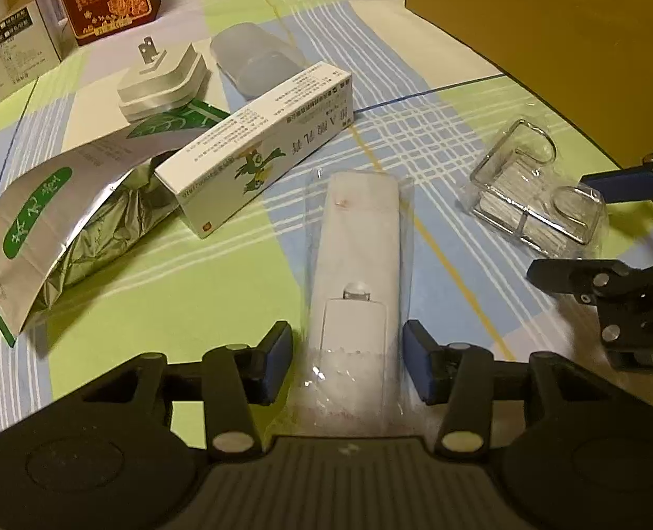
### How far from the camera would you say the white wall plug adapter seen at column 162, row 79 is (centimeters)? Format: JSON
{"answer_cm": 23.6}

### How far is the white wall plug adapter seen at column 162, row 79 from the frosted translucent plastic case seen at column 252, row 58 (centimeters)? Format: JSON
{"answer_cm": 8.4}

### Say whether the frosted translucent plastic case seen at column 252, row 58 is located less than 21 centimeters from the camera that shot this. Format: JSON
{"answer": false}

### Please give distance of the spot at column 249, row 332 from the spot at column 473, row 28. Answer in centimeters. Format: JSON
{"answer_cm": 29.5}

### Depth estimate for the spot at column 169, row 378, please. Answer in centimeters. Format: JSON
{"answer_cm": 8.8}

